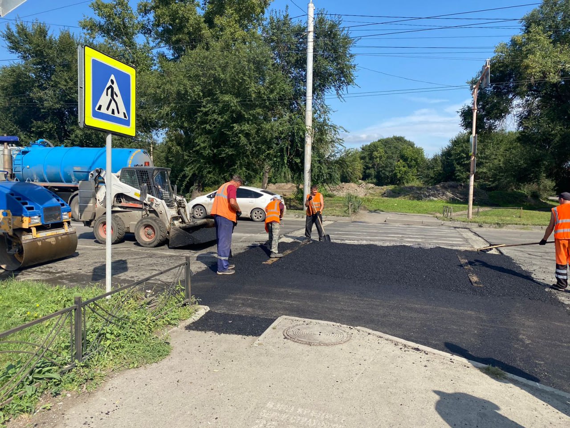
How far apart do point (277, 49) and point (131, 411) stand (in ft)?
96.5

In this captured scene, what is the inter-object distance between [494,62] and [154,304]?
109 feet

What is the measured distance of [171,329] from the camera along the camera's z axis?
496cm

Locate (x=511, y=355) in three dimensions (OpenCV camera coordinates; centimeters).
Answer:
(248, 155, 462)

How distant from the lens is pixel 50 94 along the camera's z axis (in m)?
30.4

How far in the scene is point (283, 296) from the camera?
6.74m

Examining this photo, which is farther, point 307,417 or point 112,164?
point 112,164

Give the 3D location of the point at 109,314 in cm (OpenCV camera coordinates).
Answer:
(-179, 102, 432)

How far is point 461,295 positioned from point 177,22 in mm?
33261

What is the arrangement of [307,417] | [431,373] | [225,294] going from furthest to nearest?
1. [225,294]
2. [431,373]
3. [307,417]

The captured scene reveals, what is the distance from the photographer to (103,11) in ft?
115

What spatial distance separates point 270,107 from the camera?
2636cm

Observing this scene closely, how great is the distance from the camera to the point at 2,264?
8852 mm

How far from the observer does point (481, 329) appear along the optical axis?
539 cm

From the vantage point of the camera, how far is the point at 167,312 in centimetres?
517

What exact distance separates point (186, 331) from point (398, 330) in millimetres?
2610

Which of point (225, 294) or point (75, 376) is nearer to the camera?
point (75, 376)

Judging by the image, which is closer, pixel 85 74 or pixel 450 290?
pixel 85 74

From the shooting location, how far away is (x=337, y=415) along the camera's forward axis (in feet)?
10.7

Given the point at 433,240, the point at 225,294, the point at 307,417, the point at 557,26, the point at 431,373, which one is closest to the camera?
the point at 307,417

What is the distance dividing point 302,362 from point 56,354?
222 centimetres

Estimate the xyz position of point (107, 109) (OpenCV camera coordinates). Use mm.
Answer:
(-1988, -1173, 4742)

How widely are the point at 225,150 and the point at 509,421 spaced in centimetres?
2359
